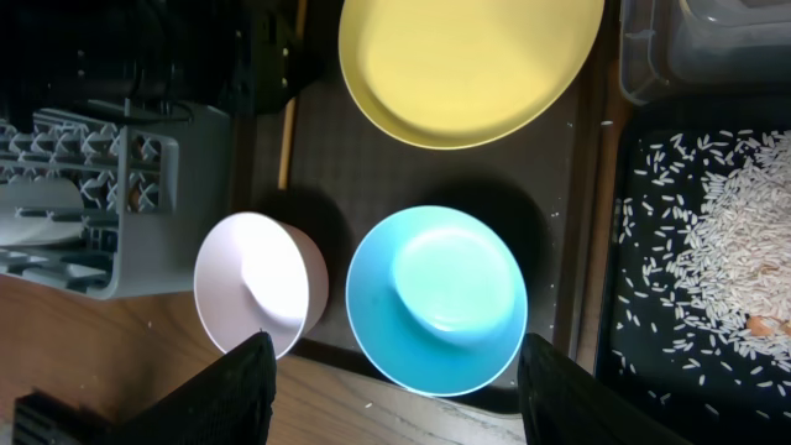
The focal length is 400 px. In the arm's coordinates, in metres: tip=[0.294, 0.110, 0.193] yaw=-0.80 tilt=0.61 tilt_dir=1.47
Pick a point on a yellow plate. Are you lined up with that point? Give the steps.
Yellow plate: at (460, 67)
Spot straight below the gripper: (509, 281)
Offset right in the picture ≈ -0.035 m
Offset up in the picture ≈ 0.151 m
Picture right, in the arm's axes = (cos(yaw), sin(yaw)) = (cos(-0.80), sin(-0.80)) = (0.697, -0.717)
Picture up, in the arm's axes = (-sin(yaw), cos(yaw)) = (0.717, 0.697)
Move = offset right × picture right + offset up × picture up = -0.035 × (0.697, -0.717) + 0.151 × (0.717, 0.697) = (0.084, 0.130) m
New position = tip + move = (0.294, 0.110) + (0.084, 0.130) = (0.378, 0.240) m
Distance to move = √(0.084² + 0.130²) = 0.155 m
Lined up (within 0.02 m)? 0.155 ≥ 0.02, so no
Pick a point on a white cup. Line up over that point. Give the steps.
White cup: at (262, 279)
Spot straight below the gripper: (509, 281)
Offset right in the picture ≈ -0.217 m
Offset up in the picture ≈ -0.012 m
Picture right, in the arm's axes = (cos(yaw), sin(yaw)) = (cos(-0.80), sin(-0.80)) = (0.697, -0.717)
Picture up, in the arm's axes = (-sin(yaw), cos(yaw)) = (0.717, 0.697)
Move = offset right × picture right + offset up × picture up = -0.217 × (0.697, -0.717) + (-0.012) × (0.717, 0.697) = (-0.160, 0.147) m
New position = tip + move = (0.294, 0.110) + (-0.160, 0.147) = (0.134, 0.257) m
Distance to move = √((-0.160)² + 0.147²) = 0.217 m
Already lined up (within 0.02 m)? 0.217 ≥ 0.02, so no
